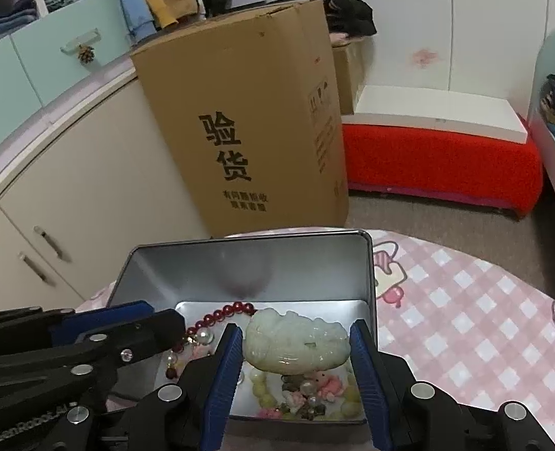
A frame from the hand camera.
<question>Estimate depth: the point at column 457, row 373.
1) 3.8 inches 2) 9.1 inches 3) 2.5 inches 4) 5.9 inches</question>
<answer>4</answer>
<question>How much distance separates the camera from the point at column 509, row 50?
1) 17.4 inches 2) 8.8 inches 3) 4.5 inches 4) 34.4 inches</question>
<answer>4</answer>
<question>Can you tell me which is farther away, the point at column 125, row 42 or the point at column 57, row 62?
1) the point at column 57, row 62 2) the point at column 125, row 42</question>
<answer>2</answer>
